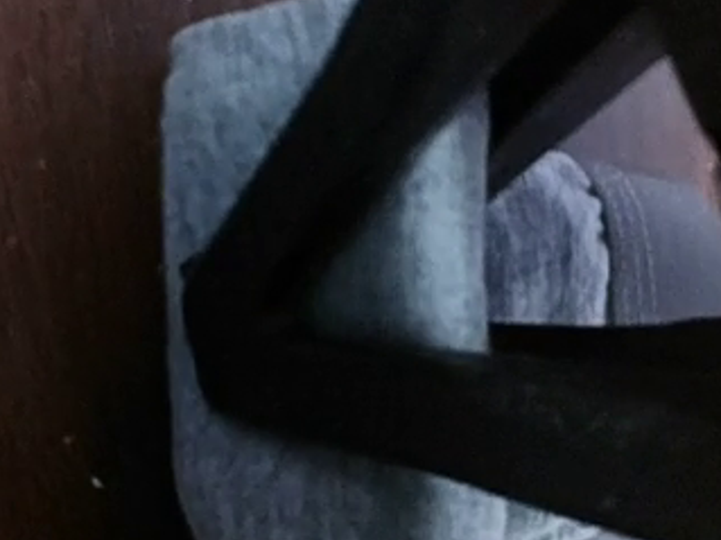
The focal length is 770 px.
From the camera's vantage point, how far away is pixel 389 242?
0.068 meters

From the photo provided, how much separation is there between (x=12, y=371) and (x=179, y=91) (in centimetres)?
3.9

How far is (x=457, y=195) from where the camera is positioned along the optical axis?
6.9 cm

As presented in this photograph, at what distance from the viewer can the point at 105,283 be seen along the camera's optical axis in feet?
0.303

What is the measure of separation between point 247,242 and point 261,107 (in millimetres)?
15

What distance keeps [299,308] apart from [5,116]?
43 mm

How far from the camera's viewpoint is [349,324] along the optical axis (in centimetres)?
7.1

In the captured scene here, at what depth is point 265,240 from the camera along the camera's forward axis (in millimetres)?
72

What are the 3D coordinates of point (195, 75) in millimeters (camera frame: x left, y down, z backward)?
(18, -21, -80)

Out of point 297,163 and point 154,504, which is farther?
point 154,504

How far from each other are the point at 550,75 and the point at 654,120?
11.7 cm

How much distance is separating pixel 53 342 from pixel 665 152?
15.2 centimetres

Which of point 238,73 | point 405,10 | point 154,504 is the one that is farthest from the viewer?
point 154,504

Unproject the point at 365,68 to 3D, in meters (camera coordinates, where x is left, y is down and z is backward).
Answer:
(0.000, -0.016, -0.060)

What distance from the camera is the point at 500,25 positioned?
0.055 m

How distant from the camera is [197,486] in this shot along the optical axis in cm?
8.1

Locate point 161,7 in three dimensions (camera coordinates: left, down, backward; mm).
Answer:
(26, -34, -94)

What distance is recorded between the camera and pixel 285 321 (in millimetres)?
74

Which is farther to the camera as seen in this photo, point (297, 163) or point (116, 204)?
point (116, 204)

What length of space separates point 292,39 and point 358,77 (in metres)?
0.019

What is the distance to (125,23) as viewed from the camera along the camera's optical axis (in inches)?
3.60

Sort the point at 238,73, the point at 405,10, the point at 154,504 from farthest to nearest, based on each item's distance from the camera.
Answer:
the point at 154,504 > the point at 238,73 > the point at 405,10
